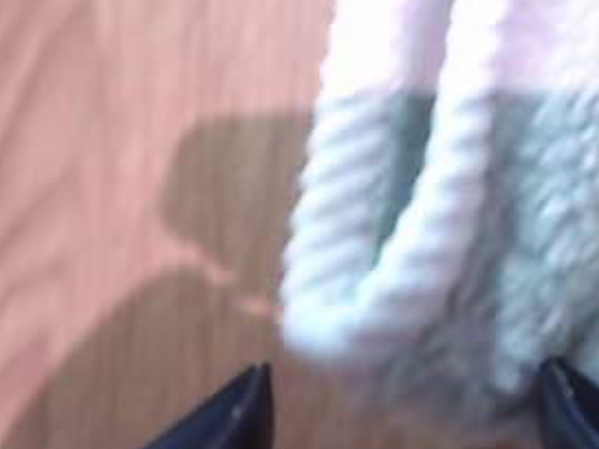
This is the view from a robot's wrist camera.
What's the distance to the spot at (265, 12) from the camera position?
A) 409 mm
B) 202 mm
B
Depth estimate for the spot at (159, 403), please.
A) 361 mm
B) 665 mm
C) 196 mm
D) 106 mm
C
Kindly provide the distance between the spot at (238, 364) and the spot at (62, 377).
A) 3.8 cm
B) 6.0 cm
A
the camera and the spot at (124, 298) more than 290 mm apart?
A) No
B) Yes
A
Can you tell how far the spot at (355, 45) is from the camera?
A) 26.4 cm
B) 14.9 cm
B
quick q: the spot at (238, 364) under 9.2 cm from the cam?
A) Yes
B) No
B
